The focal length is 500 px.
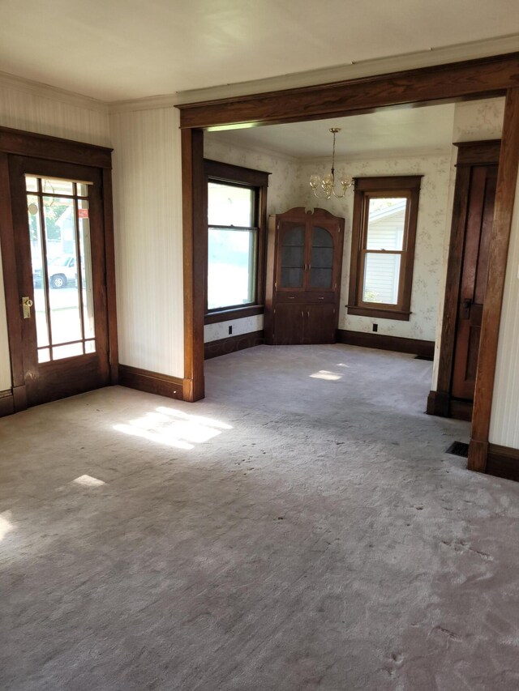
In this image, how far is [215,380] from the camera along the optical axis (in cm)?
574

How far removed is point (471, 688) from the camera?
6.06 feet

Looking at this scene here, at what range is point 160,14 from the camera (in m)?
2.83

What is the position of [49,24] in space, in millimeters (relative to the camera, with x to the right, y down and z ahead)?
(-1263, -1936, 3033)

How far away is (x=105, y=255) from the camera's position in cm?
513

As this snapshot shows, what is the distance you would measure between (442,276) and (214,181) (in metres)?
3.31

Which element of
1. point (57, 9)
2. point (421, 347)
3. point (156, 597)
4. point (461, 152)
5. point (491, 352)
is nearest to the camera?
point (156, 597)

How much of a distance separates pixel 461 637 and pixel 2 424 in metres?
3.73

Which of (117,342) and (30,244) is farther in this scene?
(117,342)

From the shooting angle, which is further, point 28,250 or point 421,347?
point 421,347

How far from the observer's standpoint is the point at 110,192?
5.06 m

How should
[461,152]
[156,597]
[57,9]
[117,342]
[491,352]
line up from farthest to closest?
[117,342]
[461,152]
[491,352]
[57,9]
[156,597]

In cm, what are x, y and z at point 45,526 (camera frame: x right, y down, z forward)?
(-119, 100, 279)

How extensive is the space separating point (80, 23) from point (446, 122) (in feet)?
12.8

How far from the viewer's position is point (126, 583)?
2.35 meters

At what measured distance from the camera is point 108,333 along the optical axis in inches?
208

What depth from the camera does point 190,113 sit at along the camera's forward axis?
4441mm

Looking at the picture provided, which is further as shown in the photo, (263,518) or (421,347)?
(421,347)

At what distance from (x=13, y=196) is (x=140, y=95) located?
1450 millimetres

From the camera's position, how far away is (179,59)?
3.55 m

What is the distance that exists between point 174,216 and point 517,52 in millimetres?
2956

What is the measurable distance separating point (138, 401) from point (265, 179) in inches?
157

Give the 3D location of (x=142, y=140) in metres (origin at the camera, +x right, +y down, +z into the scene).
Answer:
(-1.12, -1.96, 4.80)
